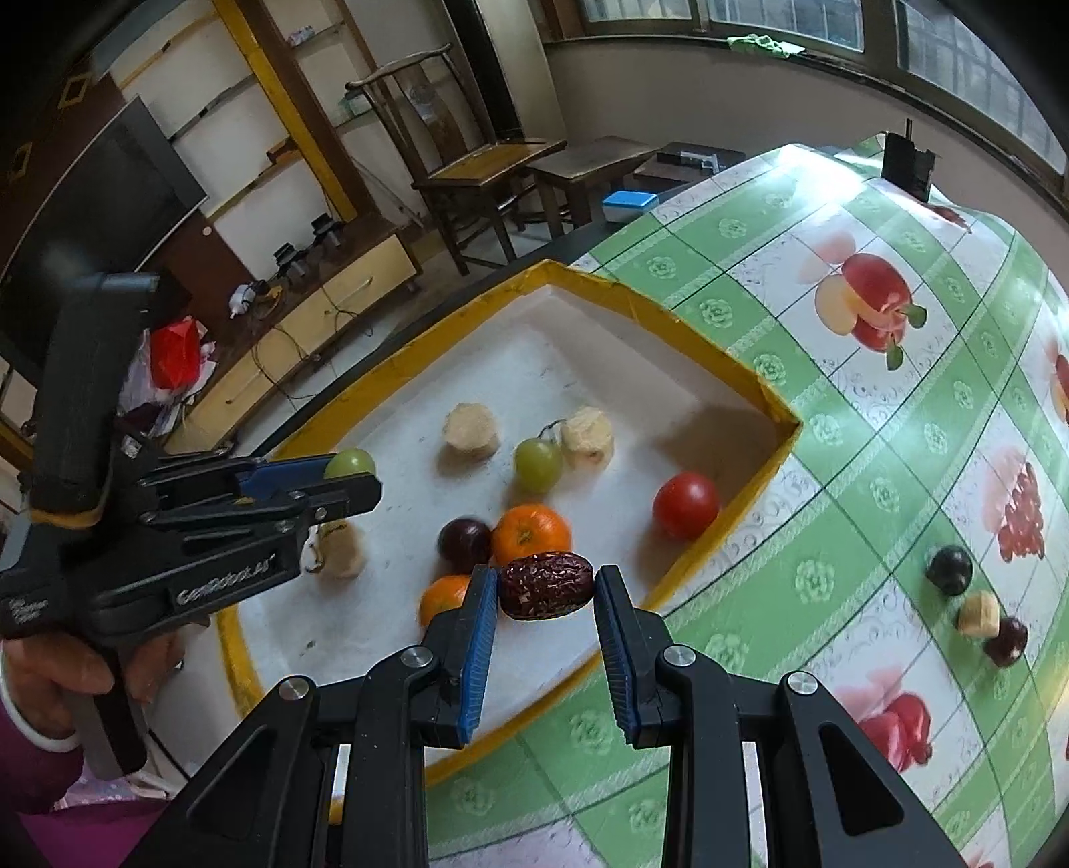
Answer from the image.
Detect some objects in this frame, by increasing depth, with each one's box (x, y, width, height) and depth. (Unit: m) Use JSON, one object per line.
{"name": "red tomato", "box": [653, 471, 67, 69], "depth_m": 0.167}
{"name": "dark purple grape", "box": [437, 517, 55, 57], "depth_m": 0.186}
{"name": "beige cut food chunk", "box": [561, 406, 54, 63], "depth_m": 0.198}
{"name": "beige cut food chunk", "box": [443, 403, 57, 55], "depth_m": 0.219}
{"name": "white tray with yellow rim", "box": [217, 262, 583, 520], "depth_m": 0.248}
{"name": "blue box", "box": [602, 190, 57, 33], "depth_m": 0.288}
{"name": "wooden stool", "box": [633, 142, 113, 51], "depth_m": 0.866}
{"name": "wooden stool", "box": [528, 136, 127, 102], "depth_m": 0.969}
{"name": "wooden chair", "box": [347, 44, 219, 230], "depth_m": 1.070}

